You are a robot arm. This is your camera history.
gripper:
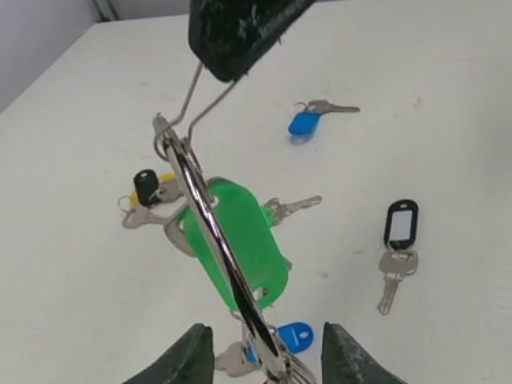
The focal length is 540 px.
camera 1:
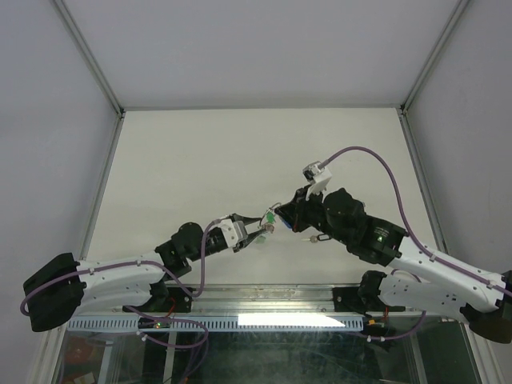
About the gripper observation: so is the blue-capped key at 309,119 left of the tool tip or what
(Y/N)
N
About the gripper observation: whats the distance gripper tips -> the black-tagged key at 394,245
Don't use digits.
Twenty-four centimetres
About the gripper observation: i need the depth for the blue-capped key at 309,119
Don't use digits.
Forty-nine centimetres
